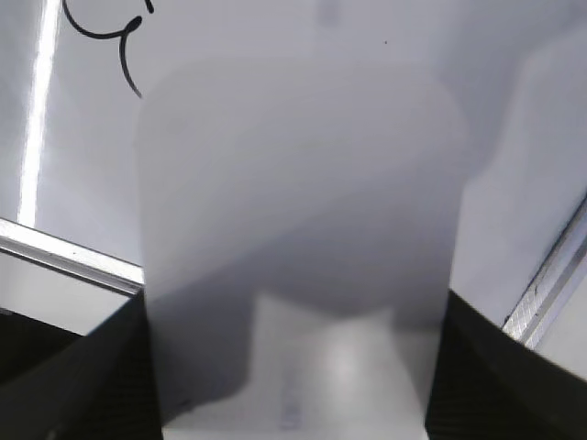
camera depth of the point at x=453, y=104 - 19.1 cm
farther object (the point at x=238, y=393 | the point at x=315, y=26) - the point at x=315, y=26
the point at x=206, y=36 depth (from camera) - 19.4 cm
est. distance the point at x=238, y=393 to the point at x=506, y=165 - 15.5 cm
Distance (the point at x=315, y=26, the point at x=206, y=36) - 4.7 cm
